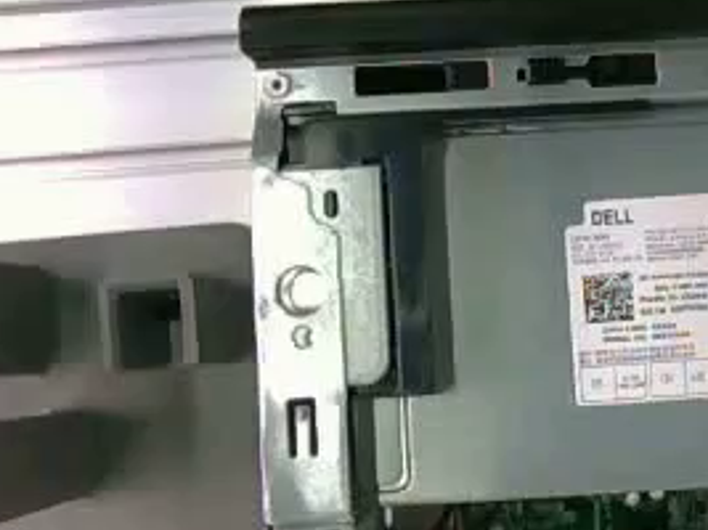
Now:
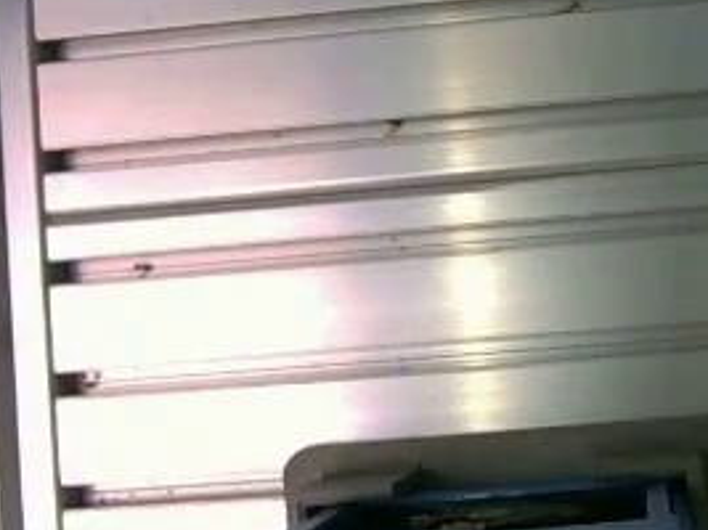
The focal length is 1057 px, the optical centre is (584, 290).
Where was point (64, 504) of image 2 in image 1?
out of view
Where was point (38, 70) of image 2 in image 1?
out of view
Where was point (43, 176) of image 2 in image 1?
out of view
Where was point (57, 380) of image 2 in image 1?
out of view
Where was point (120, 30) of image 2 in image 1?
out of view
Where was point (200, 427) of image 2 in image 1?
out of view
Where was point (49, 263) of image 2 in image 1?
out of view
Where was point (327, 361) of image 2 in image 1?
out of view
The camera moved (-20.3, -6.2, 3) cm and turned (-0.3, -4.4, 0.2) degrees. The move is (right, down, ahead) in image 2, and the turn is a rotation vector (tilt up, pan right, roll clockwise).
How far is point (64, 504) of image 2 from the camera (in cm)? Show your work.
Same point in image 1: out of view, so can't triangulate
Estimated depth ≈ 37.4 cm
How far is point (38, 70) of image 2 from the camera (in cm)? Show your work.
Same point in image 1: out of view, so can't triangulate
Estimated depth ≈ 37.7 cm
